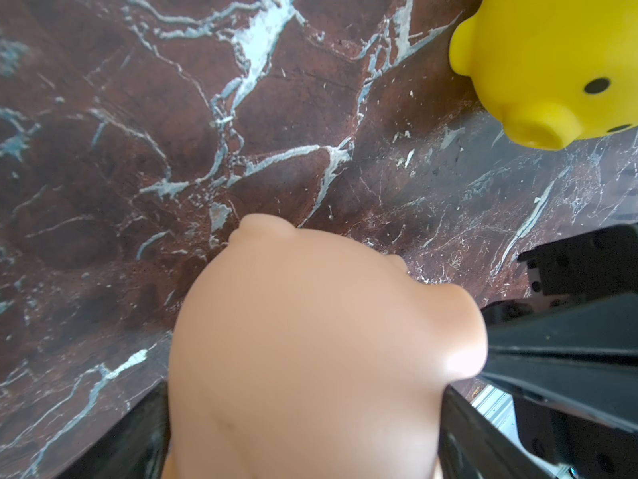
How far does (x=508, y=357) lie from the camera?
0.107m

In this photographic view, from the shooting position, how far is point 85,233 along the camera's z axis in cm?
10.5

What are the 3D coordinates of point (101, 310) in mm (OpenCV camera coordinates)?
(-100, 30, 115)

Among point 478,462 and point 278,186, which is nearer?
point 478,462

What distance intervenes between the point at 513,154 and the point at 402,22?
0.152m

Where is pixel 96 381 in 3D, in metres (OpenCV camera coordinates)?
(-0.109, 0.064, 0.122)

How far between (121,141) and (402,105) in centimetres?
15.1

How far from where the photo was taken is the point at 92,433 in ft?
0.421

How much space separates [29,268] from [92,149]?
0.168ft

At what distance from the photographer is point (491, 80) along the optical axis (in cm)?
15.3

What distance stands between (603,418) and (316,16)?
18.7cm

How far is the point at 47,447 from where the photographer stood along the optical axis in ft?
0.392

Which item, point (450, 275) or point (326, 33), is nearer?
point (326, 33)

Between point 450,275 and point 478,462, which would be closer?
point 478,462

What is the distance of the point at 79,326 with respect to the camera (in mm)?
113

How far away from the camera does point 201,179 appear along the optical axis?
0.122 metres

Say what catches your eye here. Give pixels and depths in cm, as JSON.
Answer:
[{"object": "yellow piggy bank", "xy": [564, 70], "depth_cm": 12.6}]

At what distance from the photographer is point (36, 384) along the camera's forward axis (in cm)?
11.0
